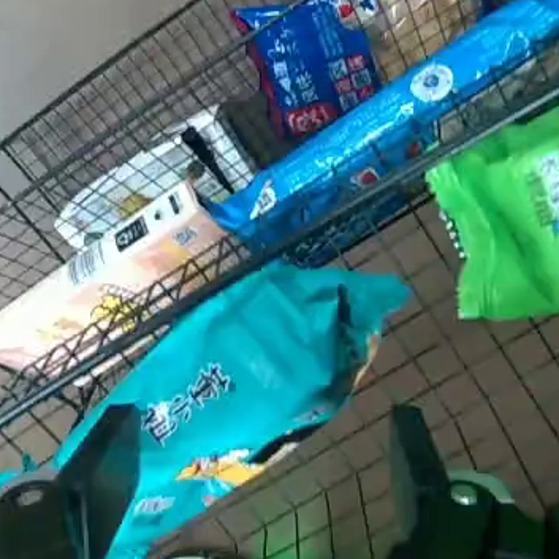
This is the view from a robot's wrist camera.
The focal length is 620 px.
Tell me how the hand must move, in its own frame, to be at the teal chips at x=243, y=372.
Should be 0.006 metres to the left, 0.016 metres up and 0.006 metres back.
